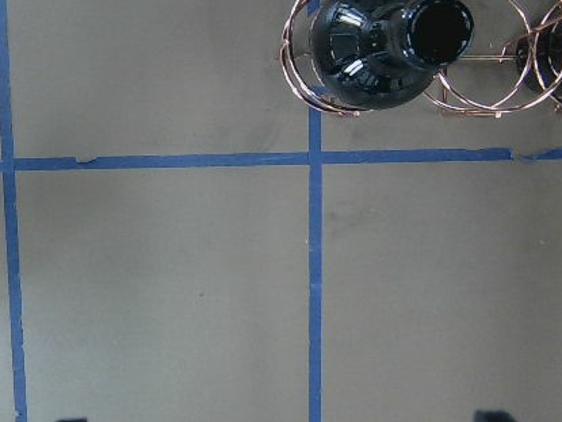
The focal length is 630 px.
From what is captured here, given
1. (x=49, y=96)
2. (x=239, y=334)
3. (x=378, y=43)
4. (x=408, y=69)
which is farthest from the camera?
(x=239, y=334)

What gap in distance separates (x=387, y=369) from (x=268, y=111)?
231 mm

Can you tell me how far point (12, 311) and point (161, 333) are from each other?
0.123 meters

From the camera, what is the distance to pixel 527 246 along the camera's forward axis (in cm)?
51.9

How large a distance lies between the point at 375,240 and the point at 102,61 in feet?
0.845

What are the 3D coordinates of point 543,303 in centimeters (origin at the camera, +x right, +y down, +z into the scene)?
(21.0, 7.4, 52.6)

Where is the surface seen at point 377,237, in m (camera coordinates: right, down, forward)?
(0.076, 0.021, 0.511)

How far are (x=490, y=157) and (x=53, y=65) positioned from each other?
1.148ft

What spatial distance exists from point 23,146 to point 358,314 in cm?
30.0

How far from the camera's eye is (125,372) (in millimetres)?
513

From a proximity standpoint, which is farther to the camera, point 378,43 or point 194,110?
point 194,110

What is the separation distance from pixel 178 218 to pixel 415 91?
23.1 cm

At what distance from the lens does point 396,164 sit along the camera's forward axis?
1.653 ft

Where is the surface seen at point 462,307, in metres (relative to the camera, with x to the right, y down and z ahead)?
(0.145, 0.078, 0.522)

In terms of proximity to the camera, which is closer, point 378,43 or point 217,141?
point 378,43

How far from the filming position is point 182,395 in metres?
0.518

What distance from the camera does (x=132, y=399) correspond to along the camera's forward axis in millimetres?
516

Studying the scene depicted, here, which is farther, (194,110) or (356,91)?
(194,110)

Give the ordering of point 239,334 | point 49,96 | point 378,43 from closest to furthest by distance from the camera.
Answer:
point 378,43, point 49,96, point 239,334

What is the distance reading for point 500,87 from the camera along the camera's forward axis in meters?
0.501

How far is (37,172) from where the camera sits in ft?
1.600

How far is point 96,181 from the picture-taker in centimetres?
49.1

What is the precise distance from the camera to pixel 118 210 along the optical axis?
49.5 centimetres
